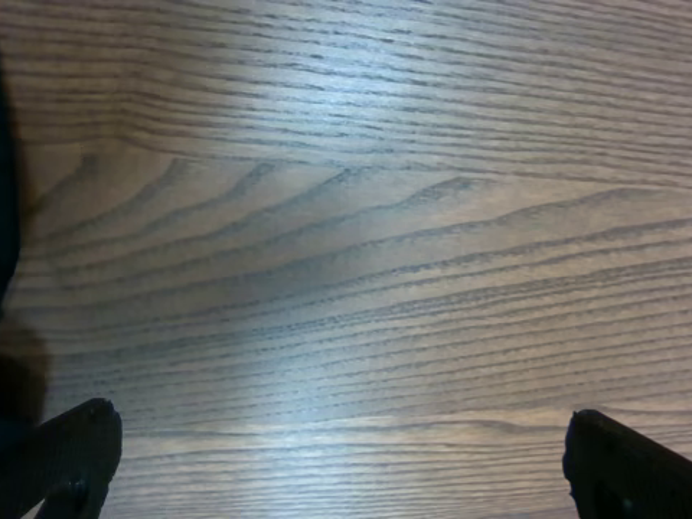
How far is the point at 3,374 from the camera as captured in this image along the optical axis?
0.624 feet

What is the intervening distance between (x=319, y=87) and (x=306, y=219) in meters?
0.052

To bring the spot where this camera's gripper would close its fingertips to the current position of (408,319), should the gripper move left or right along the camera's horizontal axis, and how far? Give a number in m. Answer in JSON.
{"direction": "right", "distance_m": 0.030}

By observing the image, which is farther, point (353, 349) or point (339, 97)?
point (353, 349)

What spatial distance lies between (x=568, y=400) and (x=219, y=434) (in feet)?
0.607

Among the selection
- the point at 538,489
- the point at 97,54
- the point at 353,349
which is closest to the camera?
the point at 97,54

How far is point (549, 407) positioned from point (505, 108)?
161 millimetres

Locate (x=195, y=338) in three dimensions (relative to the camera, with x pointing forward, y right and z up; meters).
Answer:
(0.202, -0.065, -0.034)

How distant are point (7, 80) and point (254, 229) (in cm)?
9.9

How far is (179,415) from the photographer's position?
212 mm

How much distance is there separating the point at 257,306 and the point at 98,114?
0.095 meters

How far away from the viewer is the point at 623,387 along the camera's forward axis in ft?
0.853

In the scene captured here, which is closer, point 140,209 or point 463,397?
point 140,209

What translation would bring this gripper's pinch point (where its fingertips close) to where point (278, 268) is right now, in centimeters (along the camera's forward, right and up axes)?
(10.4, -2.8, 3.0)

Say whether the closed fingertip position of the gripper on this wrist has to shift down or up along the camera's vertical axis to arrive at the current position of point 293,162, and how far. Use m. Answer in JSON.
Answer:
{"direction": "up", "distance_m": 0.073}

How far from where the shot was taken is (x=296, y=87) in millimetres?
179

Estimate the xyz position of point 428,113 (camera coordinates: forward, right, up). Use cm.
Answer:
(19.1, 3.4, 6.0)

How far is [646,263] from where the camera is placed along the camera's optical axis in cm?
23.6

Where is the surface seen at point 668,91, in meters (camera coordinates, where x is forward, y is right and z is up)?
(0.209, 0.145, 0.076)

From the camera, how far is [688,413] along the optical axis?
277mm

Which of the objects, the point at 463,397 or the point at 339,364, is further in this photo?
the point at 463,397

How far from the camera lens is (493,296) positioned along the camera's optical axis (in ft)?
0.737

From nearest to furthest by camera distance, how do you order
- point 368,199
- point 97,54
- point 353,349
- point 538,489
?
point 97,54 < point 368,199 < point 353,349 < point 538,489

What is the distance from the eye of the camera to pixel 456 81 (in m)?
0.189

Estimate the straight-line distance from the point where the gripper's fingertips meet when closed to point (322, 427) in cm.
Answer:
14.3

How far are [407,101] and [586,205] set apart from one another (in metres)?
0.101

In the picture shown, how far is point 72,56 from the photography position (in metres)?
0.161
